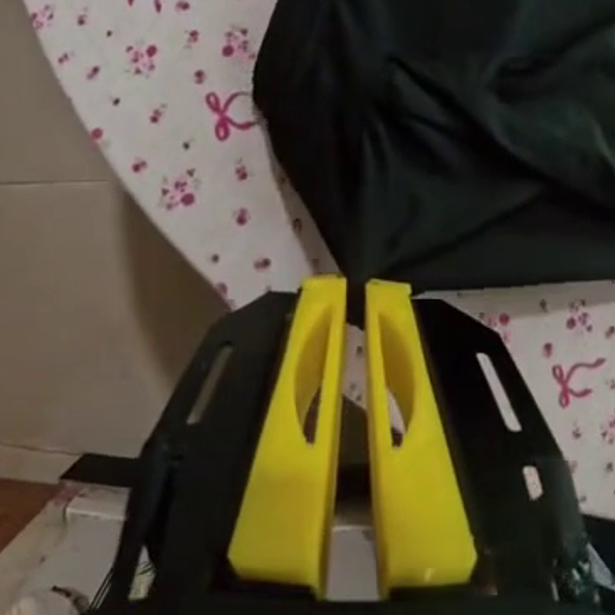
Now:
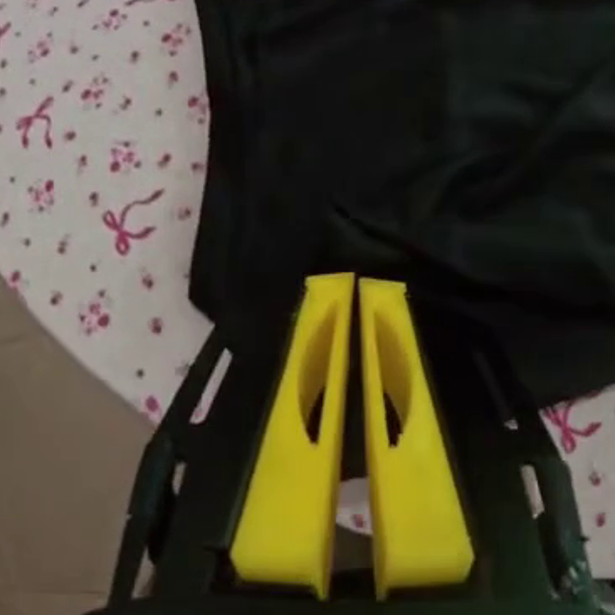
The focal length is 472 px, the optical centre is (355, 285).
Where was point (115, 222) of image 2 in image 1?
[218, 106]
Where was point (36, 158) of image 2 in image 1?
[140, 18]
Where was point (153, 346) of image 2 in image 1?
[235, 236]
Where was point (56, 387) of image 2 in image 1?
[30, 237]
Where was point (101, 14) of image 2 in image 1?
out of view
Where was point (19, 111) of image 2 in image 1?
out of view
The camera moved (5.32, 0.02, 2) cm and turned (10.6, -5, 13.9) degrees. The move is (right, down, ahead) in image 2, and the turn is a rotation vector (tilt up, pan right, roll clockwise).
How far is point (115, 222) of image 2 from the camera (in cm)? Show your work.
In image 1: (218, 106)
Lens distortion: too large to triangulate
Estimated depth ≈ 20.3 cm
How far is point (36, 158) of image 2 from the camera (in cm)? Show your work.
In image 1: (140, 18)
Lens distortion: too large to triangulate
Estimated depth ≈ 20.8 cm
